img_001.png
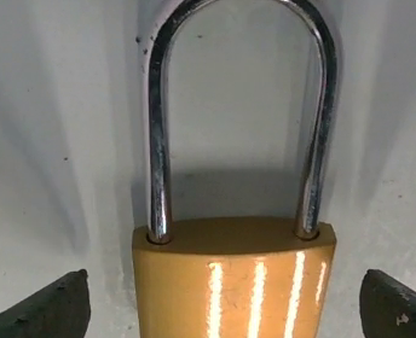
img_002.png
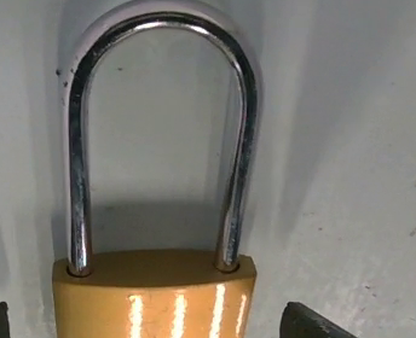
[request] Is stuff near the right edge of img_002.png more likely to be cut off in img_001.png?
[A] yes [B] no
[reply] A
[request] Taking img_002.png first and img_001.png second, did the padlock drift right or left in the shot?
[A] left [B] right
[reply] B
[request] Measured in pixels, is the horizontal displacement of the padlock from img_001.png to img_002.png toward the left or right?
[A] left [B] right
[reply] A
